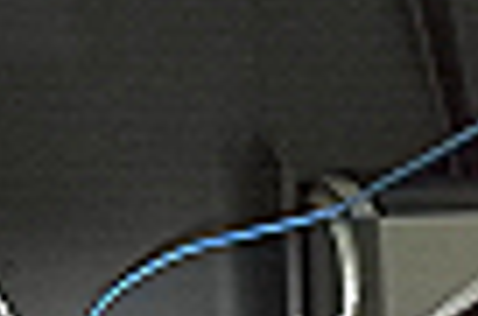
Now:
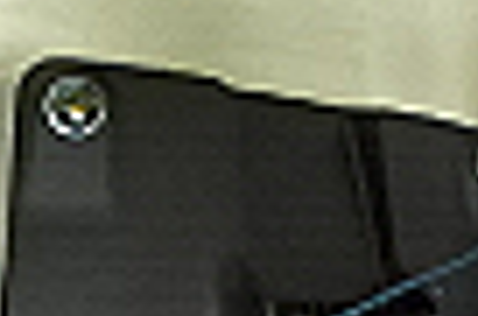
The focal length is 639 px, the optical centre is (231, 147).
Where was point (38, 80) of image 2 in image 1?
out of view
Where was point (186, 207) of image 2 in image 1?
[175, 50]
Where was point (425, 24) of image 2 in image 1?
out of view
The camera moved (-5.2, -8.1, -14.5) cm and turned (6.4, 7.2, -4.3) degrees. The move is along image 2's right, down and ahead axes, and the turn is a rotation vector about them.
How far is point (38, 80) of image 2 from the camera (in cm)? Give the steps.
Same point in image 1: out of view, so can't triangulate
Estimated depth ≈ 57.2 cm
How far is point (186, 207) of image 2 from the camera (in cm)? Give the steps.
Same point in image 1: (175, 50)
Lens distortion: small
With the camera's turn undone = (175, 50) rotated by (-6.4, -7.2, 4.3) degrees = (99, 114)
Shift in y = 114 - 207 = -93 px
Pixels from centre = 114 - 147 = -33 px
Depth = (focal length × move down - pixels from centre × move ahead) / shift = (639 × (-8.1) - (-33) × (-14.5)) / (-93) = (-5175.9 - 478.5) / (-93) = -5654.4 / (-93) = 60.8 cm
